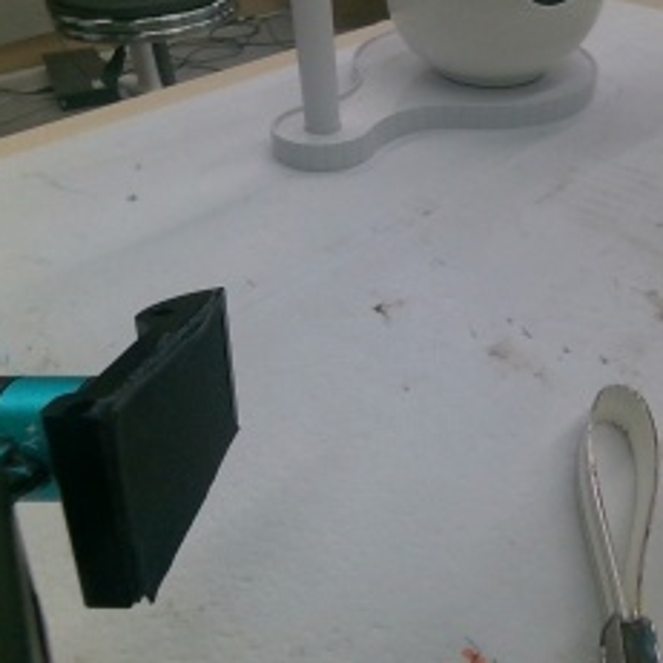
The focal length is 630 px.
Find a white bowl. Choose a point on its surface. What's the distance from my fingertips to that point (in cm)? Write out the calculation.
Where the fingertips would meet: at (461, 360), depth: about 11.4 cm
White bowl: at (489, 38), depth: about 35.5 cm
Forward = object depth - fingertip depth = 35.5 - 11.4 = 24.1 cm
Right of the fingertips: about 3.7 cm
Down from the fingertips: about -16.8 cm
Straight-line distance = sqrt(forward^2 + right^2 + down^2) = sqrt(24.1^2 + 3.7^2 + (-16.8)^2) = 29.6 cm
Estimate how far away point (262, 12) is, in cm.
270.3
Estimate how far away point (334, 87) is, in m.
0.336
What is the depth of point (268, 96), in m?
0.421
